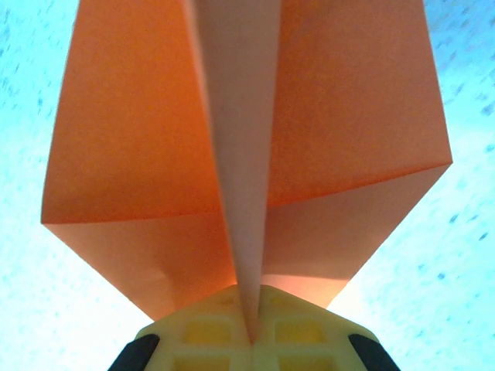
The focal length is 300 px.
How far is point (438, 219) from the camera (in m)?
0.151
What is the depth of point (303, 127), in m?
0.076
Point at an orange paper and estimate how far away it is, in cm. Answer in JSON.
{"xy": [299, 98], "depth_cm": 7.5}
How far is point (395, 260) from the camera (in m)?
0.162
